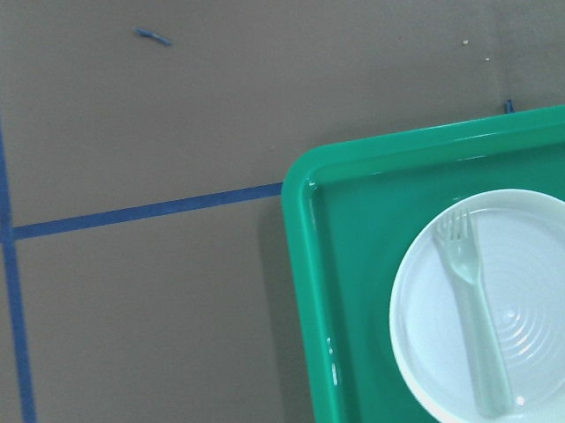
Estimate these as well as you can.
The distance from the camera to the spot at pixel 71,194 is 31.4 cm.
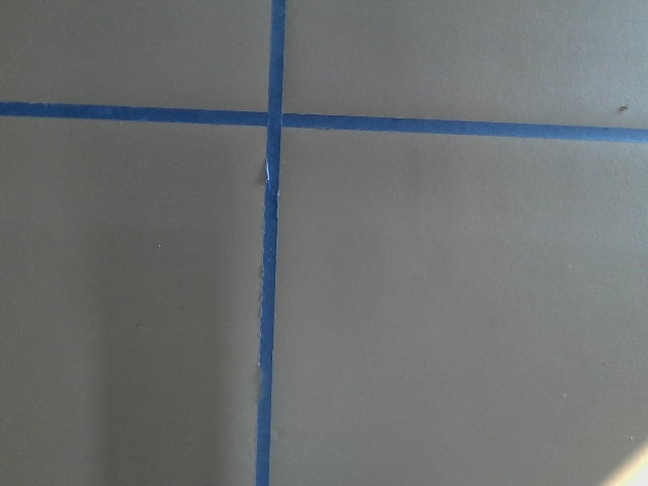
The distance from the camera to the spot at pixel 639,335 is 34.3 cm.
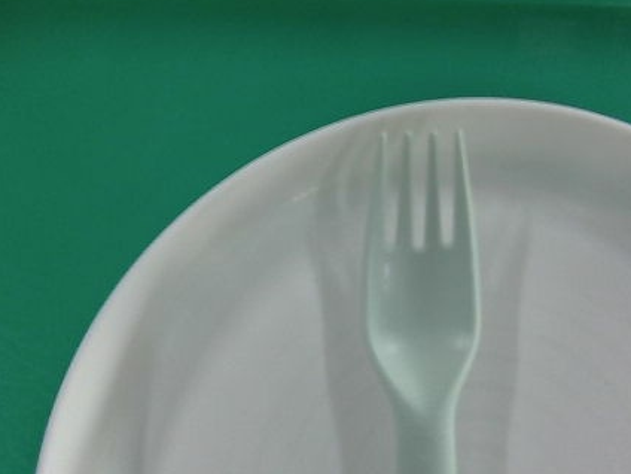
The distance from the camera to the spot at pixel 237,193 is 14.5 cm.
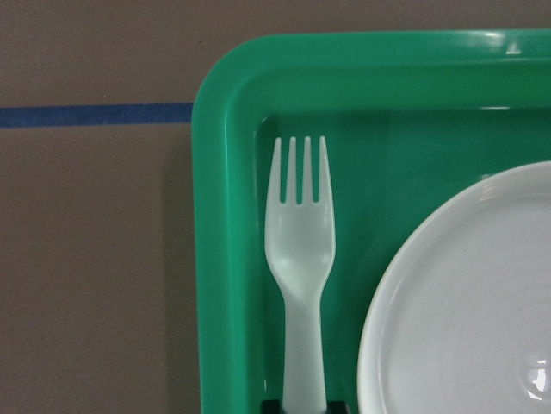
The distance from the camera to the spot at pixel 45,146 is 19.5 cm.
